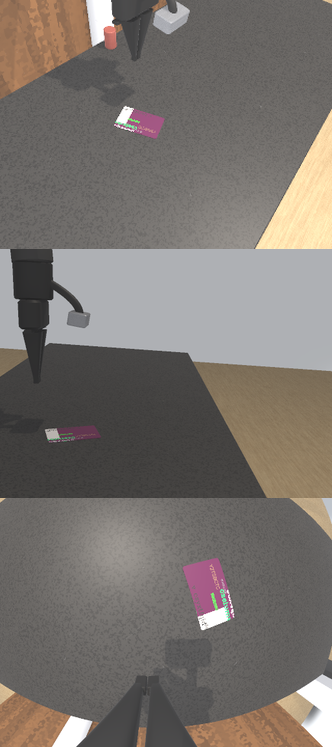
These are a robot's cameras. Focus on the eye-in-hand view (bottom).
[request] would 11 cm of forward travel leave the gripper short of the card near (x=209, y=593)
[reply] no
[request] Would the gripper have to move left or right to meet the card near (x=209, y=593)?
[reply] right
